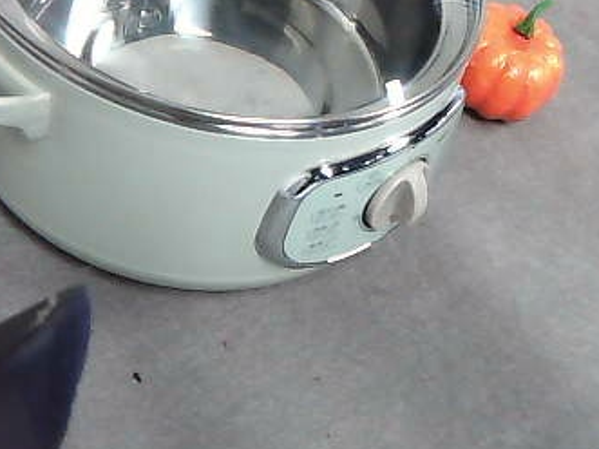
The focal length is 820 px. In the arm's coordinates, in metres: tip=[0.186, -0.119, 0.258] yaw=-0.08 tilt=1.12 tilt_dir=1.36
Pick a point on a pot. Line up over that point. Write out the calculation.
Pot: at (140, 160)
Spot straight below the gripper: below the picture
Gap right in the picture ≈ -0.053 m
Gap up in the picture ≈ 0.142 m
Picture right, in the arm's axes = (cos(yaw), sin(yaw)) = (cos(-0.08), sin(-0.08)) = (0.997, -0.080)
Picture up, in the arm's axes = (-sin(yaw), cos(yaw)) = (0.080, 0.997)
Move = gap right × picture right + gap up × picture up = -0.053 × (0.997, -0.080) + 0.142 × (0.080, 0.997) = (-0.041, 0.146) m
New position = tip + move = (0.186, -0.119) + (-0.041, 0.146) = (0.145, 0.027) m
Distance to move = √((-0.041)² + 0.146²) = 0.152 m
Already lined up (within 0.02 m)? 0.152 ≥ 0.02, so no
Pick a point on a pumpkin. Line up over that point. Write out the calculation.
Pumpkin: at (513, 64)
Spot straight below the gripper: below the picture
Gap right in the picture ≈ 0.151 m
Gap up in the picture ≈ 0.319 m
Picture right, in the arm's axes = (cos(yaw), sin(yaw)) = (cos(-0.08), sin(-0.08)) = (0.997, -0.080)
Picture up, in the arm's axes = (-sin(yaw), cos(yaw)) = (0.080, 0.997)
Move = gap right × picture right + gap up × picture up = 0.151 × (0.997, -0.080) + 0.319 × (0.080, 0.997) = (0.176, 0.306) m
New position = tip + move = (0.186, -0.119) + (0.176, 0.306) = (0.362, 0.187) m
Distance to move = √(0.176² + 0.306²) = 0.353 m
Already lined up (within 0.02 m)? 0.353 ≥ 0.02, so no
